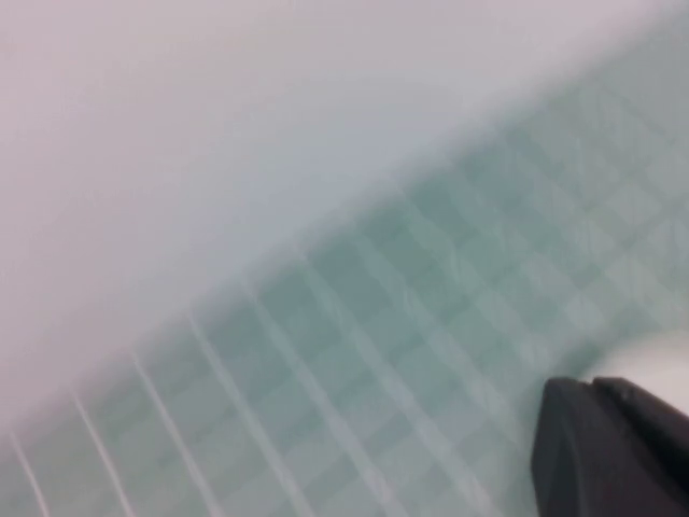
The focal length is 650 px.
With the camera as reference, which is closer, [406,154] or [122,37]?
[122,37]

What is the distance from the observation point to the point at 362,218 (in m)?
0.593

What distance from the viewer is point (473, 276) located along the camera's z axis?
21.77 inches

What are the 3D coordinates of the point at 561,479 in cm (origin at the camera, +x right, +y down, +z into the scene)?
(3.4, 3.3, 10.0)

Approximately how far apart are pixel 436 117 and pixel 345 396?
0.740 feet

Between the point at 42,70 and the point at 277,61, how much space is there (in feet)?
0.416

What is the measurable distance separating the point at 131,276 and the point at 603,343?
34.8 cm

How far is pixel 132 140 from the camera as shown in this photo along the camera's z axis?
1.178ft

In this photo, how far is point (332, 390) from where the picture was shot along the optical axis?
1.678 ft

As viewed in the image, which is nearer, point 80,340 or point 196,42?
point 196,42

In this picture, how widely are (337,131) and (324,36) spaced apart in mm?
75

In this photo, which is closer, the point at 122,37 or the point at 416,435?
the point at 122,37

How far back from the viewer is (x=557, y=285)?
1.758 ft

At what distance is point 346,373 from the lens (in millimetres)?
520

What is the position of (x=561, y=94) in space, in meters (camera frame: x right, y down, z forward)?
(0.218, -0.168, 0.642)

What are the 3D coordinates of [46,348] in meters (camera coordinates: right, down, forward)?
(-0.199, 0.056, 0.450)

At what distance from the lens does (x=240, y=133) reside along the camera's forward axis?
394 mm

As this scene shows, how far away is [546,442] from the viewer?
4.38 inches

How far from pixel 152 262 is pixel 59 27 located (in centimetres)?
17.6

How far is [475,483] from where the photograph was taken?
1.465 ft

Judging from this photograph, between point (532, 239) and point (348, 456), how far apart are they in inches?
9.59
